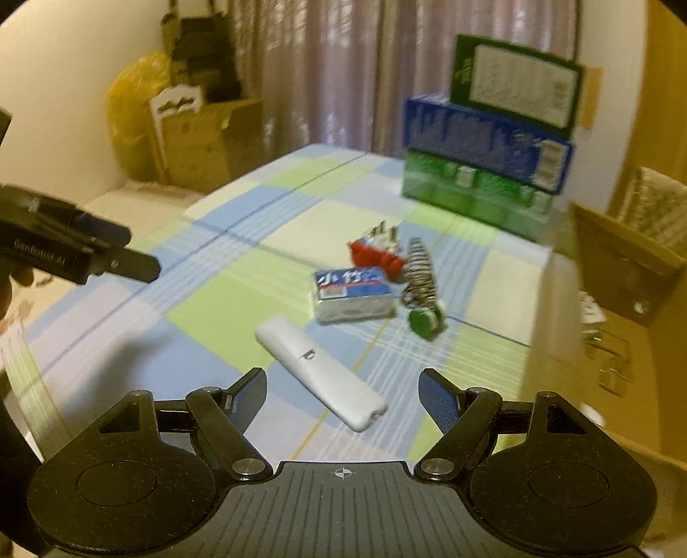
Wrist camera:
[request] How far back from the lens is the white remote near column 320, row 371?
Options: 57.8 cm | 27.3 cm
[reply] 27.3 cm
[request] Do you know how wide the white remote near column 320, row 371 is?
Options: 5.2 cm | 3.7 cm
[reply] 3.7 cm
